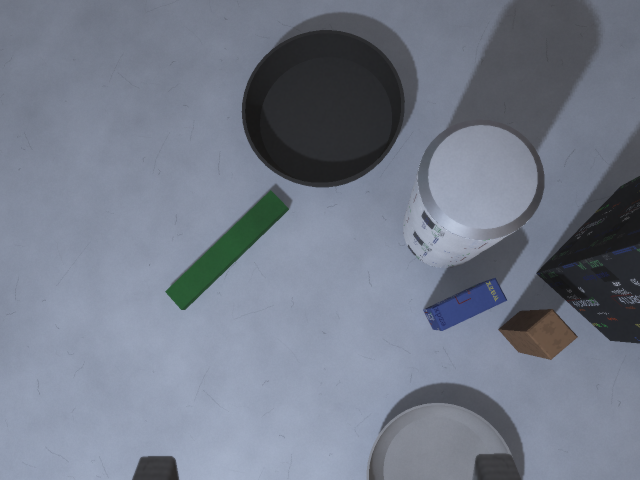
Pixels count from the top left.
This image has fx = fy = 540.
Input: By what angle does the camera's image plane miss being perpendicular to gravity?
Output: about 10 deg
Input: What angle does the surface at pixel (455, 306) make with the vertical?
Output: about 90 deg
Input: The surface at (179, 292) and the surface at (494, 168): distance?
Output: about 22.6 centimeters
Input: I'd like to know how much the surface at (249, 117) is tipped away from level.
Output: about 77 deg
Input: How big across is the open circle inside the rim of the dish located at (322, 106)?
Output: about 10.3 centimeters
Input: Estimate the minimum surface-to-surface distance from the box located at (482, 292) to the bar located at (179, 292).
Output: about 11.2 centimeters
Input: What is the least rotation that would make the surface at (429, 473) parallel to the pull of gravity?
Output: about 90 deg
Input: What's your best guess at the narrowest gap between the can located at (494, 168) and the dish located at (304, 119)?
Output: about 3.1 centimeters
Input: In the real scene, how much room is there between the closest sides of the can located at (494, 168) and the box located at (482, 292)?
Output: about 1.6 centimeters
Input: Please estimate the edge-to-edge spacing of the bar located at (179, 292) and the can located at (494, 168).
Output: about 7.8 centimeters
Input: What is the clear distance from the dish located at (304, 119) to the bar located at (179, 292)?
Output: about 1.2 centimeters
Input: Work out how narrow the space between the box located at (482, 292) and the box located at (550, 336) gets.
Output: about 1.6 centimeters
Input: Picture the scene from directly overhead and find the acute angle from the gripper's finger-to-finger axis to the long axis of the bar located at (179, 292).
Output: about 43 deg
